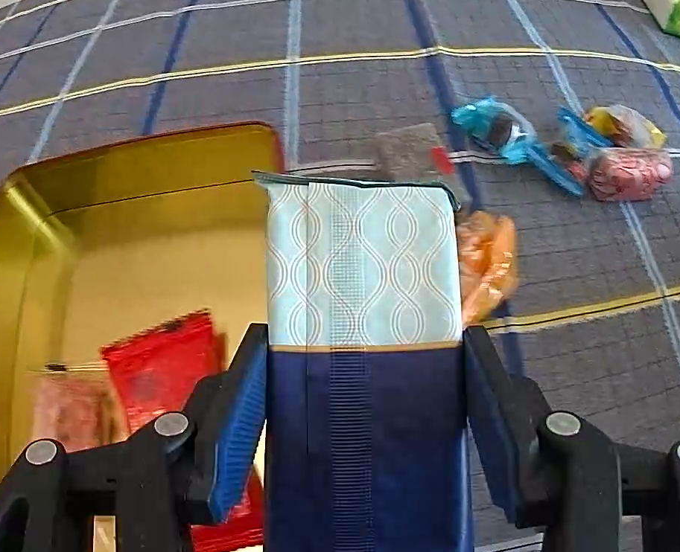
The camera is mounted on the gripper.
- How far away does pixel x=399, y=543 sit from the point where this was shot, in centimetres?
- 9.7 cm, roughly.
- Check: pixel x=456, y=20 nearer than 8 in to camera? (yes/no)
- No.
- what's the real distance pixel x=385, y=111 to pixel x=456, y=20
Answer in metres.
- Looks like 0.137 m.
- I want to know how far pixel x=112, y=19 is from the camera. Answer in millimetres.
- 377 mm from the camera.
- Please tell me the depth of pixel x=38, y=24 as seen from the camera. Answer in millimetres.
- I'd estimate 400 mm.
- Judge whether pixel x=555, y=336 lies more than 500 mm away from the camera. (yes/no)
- No.
